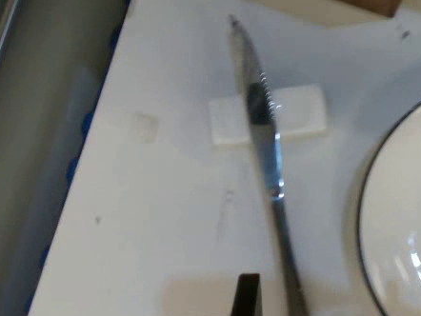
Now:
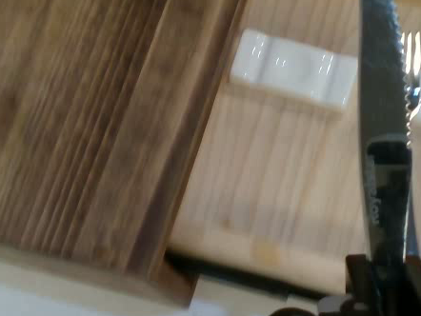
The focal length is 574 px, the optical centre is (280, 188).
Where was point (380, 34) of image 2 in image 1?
moved
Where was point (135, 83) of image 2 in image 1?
out of view
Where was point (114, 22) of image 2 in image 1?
out of view
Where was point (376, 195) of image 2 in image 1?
moved
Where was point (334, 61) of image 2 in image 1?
out of view
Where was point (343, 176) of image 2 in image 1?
out of view
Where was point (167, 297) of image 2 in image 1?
out of view
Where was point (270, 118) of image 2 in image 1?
out of view
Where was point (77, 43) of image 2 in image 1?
out of view
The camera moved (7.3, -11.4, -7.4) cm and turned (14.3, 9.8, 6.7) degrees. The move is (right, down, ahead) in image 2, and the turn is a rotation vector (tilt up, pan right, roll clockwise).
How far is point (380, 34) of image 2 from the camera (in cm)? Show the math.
In image 1: it moved, so can't triangulate
Depth by eye ≈ 16.0 cm
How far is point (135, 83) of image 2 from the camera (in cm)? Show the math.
In image 1: out of view, so can't triangulate
Depth by eye ≈ 37.8 cm
